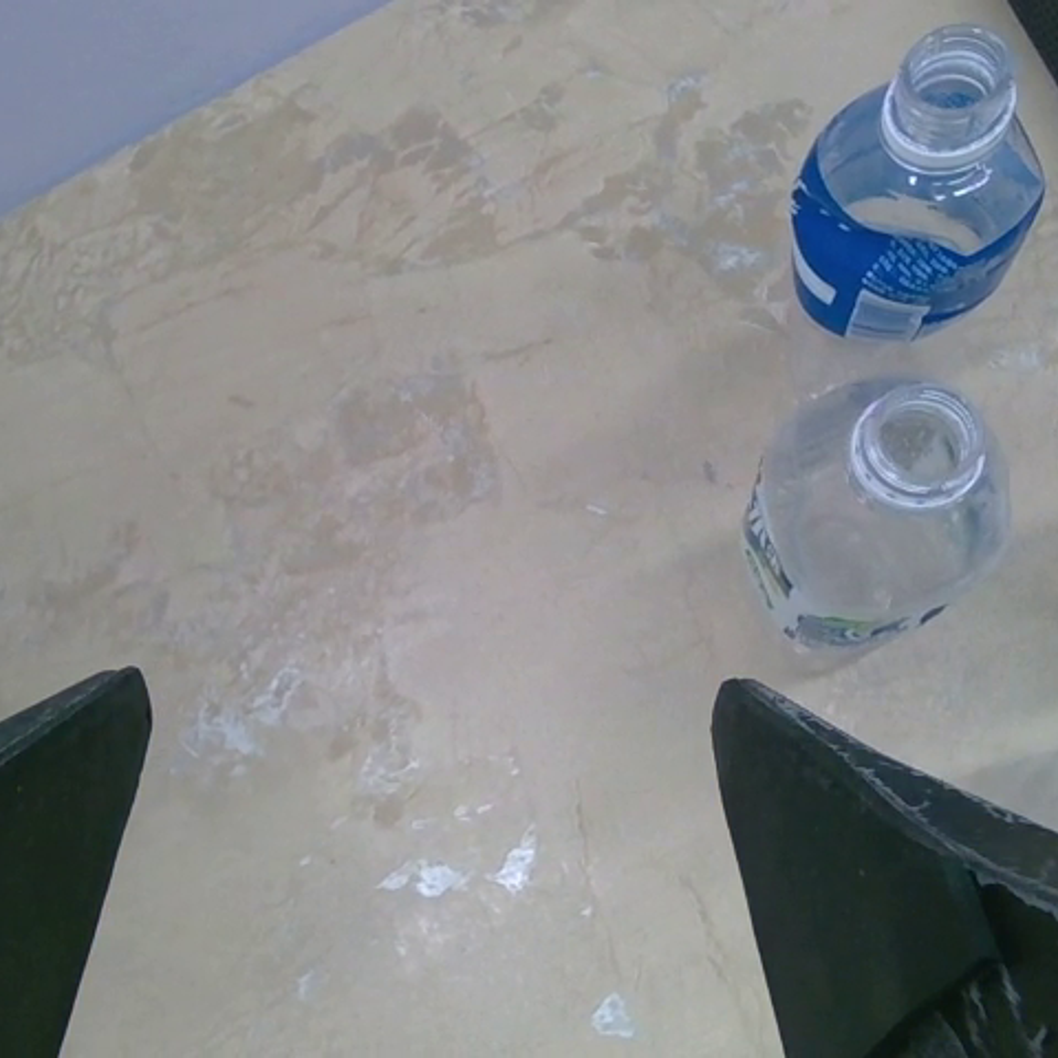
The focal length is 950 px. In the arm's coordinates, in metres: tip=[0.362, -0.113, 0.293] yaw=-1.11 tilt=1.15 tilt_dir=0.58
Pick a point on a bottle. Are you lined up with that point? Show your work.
Bottle: at (920, 188)
Spot straight below the gripper: (611, 774)
Error right in the picture ≈ 0.106 m
Error up in the picture ≈ 0.145 m
Picture right, in the arm's axes = (cos(yaw), sin(yaw)) = (cos(-1.11), sin(-1.11)) = (0.445, -0.896)
Picture up, in the arm's axes = (-sin(yaw), cos(yaw)) = (0.896, 0.445)
Move = error right × picture right + error up × picture up = 0.106 × (0.445, -0.896) + 0.145 × (0.896, 0.445) = (0.177, -0.030) m
New position = tip + move = (0.362, -0.113) + (0.177, -0.030) = (0.539, -0.143) m
Distance to move = √(0.177² + (-0.030)²) = 0.180 m
Lined up (within 0.02 m)? 0.180 ≥ 0.02, so no
